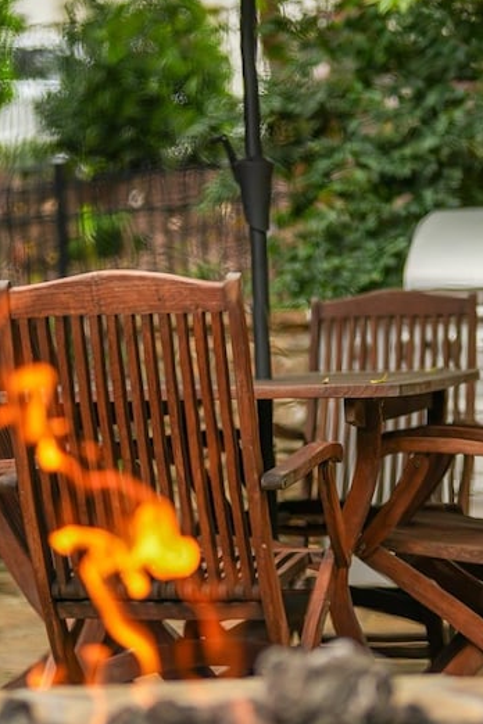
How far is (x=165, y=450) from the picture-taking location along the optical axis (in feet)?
9.94

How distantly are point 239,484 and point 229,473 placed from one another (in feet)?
0.09

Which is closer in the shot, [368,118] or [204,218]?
[368,118]

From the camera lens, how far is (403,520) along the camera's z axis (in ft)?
13.0

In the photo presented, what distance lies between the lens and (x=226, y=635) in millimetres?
3302

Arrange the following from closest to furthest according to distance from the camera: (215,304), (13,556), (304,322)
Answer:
(215,304)
(13,556)
(304,322)

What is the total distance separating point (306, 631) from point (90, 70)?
8981mm

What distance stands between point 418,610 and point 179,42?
8.32 m

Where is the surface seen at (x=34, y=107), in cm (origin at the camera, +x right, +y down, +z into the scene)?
(-157, -192, 1202)

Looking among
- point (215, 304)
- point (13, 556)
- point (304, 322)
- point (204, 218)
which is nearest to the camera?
point (215, 304)

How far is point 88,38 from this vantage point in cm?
1173

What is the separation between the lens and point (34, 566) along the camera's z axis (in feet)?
10.2

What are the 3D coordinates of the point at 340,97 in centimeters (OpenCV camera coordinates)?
(46, -122, 729)

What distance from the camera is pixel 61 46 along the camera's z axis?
12.2 metres

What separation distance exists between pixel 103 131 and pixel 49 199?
121 centimetres

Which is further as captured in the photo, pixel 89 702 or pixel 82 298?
pixel 82 298

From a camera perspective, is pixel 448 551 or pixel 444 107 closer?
pixel 448 551

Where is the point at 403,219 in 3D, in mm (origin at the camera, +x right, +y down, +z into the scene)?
(714, -629, 7012)

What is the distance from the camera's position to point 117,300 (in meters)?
2.93

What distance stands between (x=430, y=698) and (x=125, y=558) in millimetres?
1483

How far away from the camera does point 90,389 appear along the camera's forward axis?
118 inches

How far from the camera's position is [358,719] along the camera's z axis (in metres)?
1.48

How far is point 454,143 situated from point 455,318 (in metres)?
2.47
